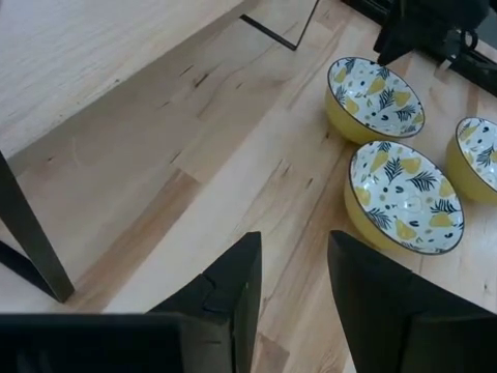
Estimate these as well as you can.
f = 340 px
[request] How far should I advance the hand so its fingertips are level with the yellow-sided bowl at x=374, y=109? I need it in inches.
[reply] Around 13.3in forward.
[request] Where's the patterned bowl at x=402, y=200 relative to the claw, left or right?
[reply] Pretty sure it's right.
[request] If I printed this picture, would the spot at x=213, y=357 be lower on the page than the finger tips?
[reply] Yes.
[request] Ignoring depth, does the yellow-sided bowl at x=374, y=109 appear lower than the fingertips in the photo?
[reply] No.
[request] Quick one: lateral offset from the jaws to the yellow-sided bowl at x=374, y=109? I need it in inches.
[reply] For the yellow-sided bowl at x=374, y=109: 4.9in to the right.
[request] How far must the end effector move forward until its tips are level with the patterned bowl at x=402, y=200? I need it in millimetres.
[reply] The patterned bowl at x=402, y=200 is 235mm ahead.
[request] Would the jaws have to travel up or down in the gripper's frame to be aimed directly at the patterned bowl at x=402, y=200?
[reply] For pointing at the patterned bowl at x=402, y=200, the required vertical shift in the gripper's frame is down.
